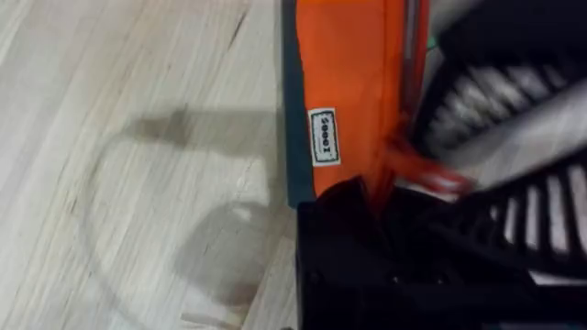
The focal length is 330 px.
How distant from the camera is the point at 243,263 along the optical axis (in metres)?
0.254

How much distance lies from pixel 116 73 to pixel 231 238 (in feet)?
0.491

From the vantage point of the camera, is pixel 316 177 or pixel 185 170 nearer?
pixel 316 177

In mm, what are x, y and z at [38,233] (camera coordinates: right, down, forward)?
(-180, 46, 237)

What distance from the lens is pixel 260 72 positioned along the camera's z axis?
0.260 meters

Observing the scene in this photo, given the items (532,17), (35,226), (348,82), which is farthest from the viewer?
(35,226)

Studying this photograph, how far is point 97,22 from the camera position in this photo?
0.247 metres

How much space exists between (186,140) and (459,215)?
0.625 feet

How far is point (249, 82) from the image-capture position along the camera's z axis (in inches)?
10.18

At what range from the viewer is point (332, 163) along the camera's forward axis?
200mm

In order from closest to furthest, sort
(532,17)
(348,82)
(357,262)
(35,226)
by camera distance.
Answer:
(532,17)
(357,262)
(348,82)
(35,226)

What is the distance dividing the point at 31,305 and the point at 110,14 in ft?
0.713

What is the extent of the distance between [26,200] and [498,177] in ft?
1.198

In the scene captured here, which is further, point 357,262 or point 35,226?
point 35,226

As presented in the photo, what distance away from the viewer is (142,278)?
245 mm

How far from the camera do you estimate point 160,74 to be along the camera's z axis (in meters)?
0.251

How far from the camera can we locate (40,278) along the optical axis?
0.237 m

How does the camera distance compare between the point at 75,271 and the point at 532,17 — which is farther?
the point at 75,271

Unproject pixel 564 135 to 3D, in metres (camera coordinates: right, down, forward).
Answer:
(0.237, -0.029, 0.290)

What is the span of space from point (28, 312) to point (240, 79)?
0.738ft

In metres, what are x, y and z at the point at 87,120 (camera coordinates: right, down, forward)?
(-0.149, -0.035, 0.244)

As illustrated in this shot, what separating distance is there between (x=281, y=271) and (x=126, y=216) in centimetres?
12.2

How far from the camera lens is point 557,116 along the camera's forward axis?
0.950 ft
